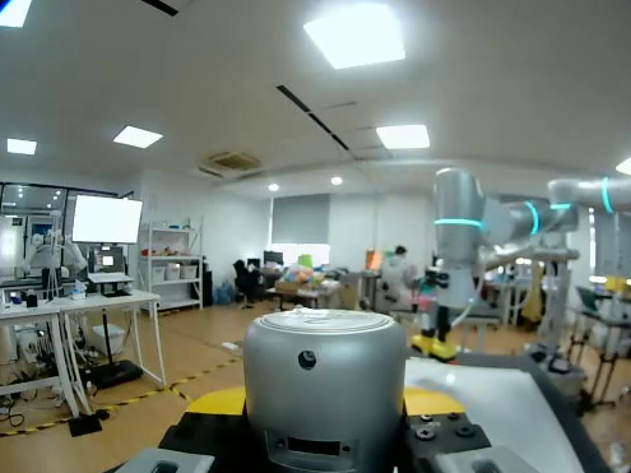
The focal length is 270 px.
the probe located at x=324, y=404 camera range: 0.062m
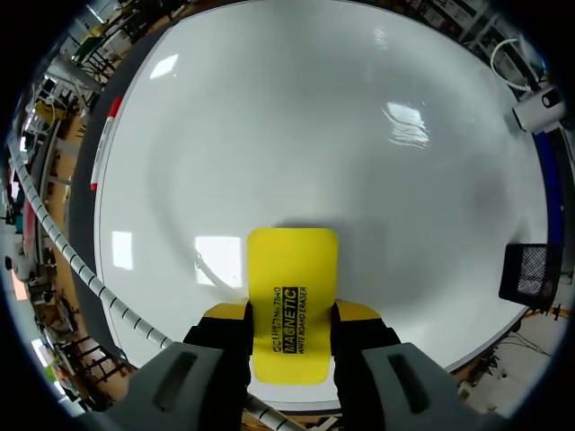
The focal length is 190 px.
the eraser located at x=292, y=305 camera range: 0.090m
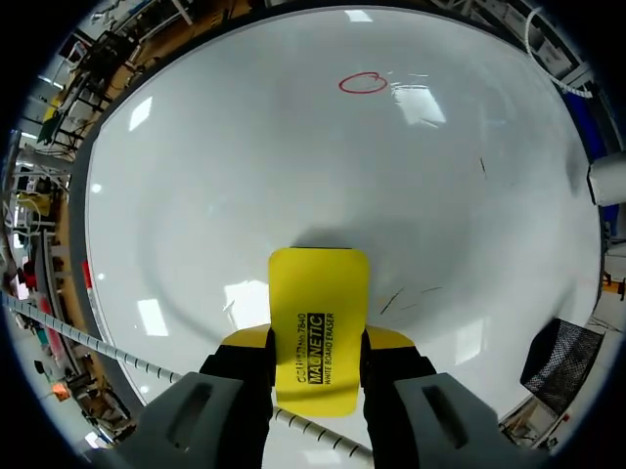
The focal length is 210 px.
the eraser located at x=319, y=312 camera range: 0.089m
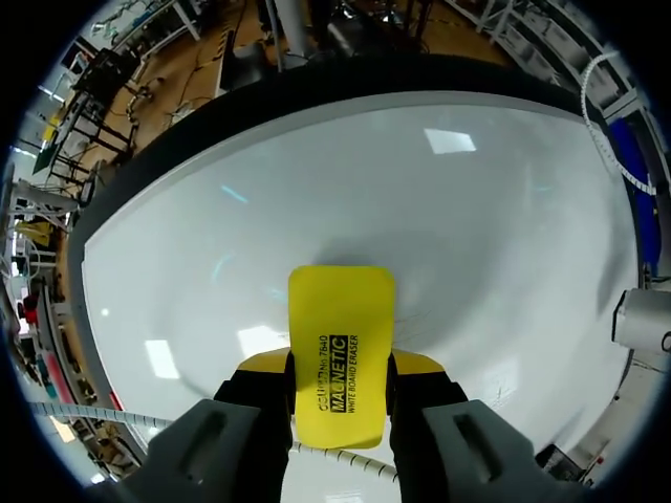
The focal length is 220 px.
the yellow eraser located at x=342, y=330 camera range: 0.091m
